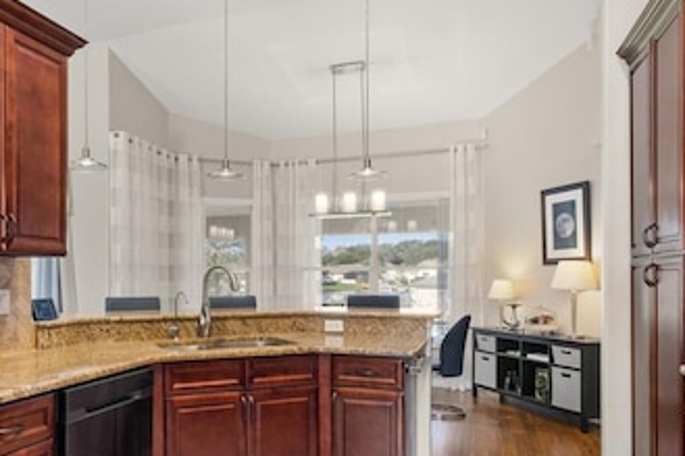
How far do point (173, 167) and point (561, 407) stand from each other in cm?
435

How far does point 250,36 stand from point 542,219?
10.6 ft

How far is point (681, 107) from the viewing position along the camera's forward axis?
8.78 ft

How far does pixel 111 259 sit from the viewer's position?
16.9ft

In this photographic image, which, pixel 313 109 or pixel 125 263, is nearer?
pixel 125 263

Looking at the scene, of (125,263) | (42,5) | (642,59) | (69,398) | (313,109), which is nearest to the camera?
(69,398)

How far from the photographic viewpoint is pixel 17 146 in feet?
7.40

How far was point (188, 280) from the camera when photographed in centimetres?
625

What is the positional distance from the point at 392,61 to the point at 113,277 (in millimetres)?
3231

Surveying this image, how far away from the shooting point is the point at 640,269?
10.6ft

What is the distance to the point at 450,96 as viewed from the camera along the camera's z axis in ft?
21.6

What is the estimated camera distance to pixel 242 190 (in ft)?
23.6

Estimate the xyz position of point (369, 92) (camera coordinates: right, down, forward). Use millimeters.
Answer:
(225, -1375, 6413)

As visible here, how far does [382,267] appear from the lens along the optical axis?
23.9ft

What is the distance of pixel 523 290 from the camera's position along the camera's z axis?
6260 millimetres

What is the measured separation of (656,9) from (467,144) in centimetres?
400

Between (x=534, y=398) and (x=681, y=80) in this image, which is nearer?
(x=681, y=80)

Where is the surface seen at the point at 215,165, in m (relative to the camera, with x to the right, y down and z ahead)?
(-1.51, -0.72, 6.86)

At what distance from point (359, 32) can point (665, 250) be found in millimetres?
3156

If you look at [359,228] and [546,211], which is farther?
[359,228]

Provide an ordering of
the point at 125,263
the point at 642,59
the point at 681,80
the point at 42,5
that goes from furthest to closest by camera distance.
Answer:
the point at 125,263, the point at 42,5, the point at 642,59, the point at 681,80

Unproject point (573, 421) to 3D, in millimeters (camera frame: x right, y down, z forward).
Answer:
(1856, 1617, 5155)

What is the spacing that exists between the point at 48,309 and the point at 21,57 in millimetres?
1354
